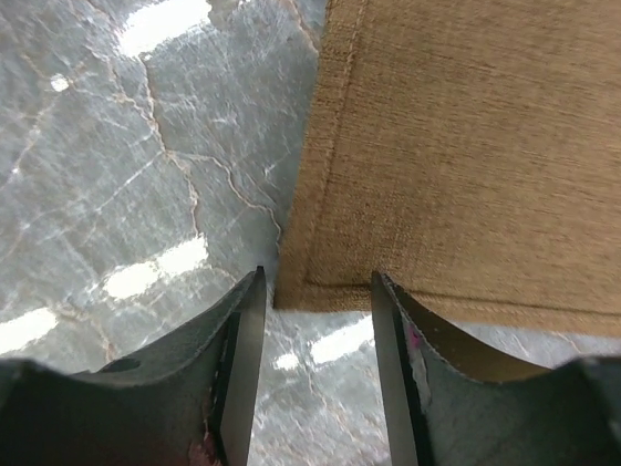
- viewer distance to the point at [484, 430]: 52 millimeters
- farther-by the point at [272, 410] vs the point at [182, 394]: 116 millimeters
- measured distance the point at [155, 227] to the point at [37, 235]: 38 millimeters
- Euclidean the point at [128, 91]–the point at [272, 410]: 131 millimeters
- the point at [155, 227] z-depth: 146 millimeters
